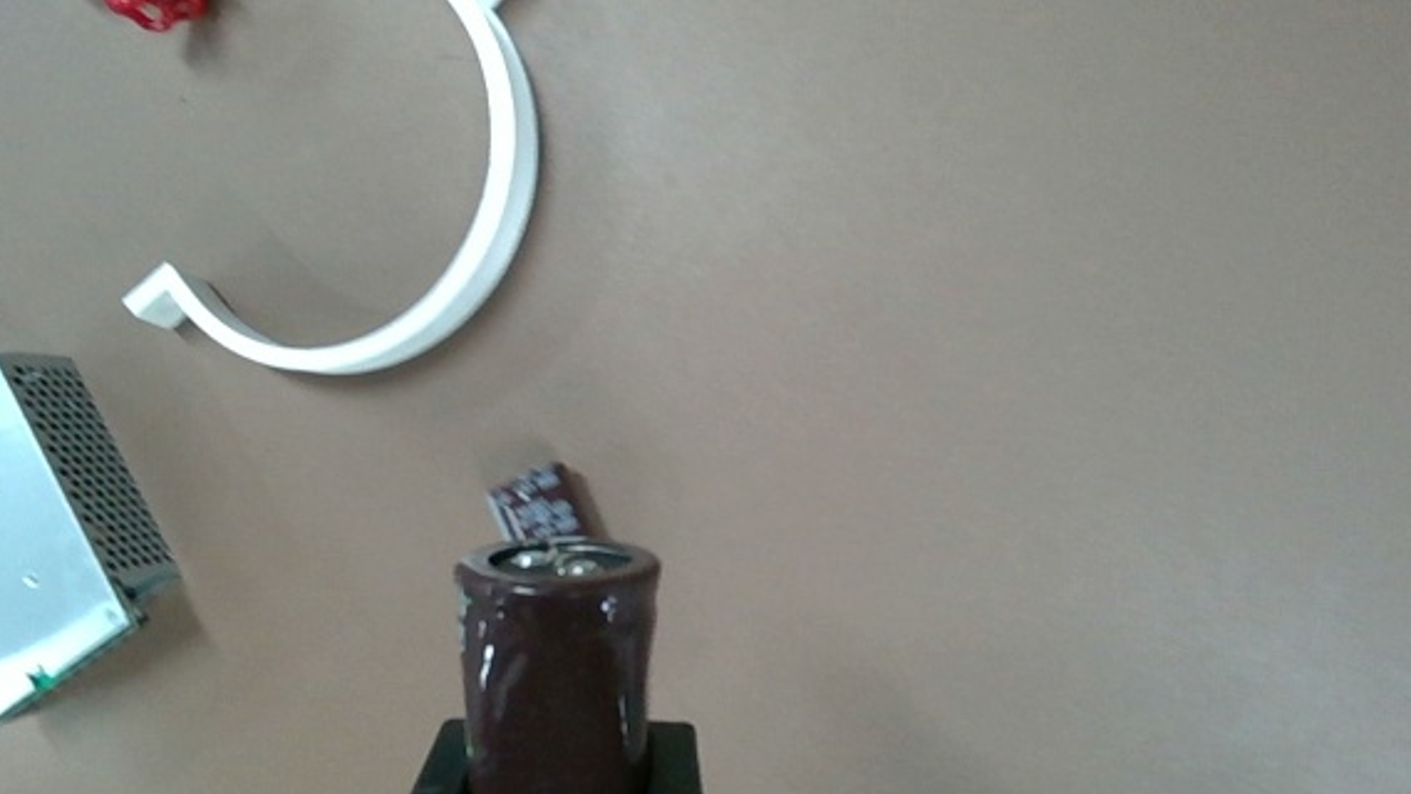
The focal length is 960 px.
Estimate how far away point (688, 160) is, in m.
0.340
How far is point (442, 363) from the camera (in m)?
0.365
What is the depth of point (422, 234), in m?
0.367
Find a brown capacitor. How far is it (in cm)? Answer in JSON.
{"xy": [559, 616], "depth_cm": 12.9}
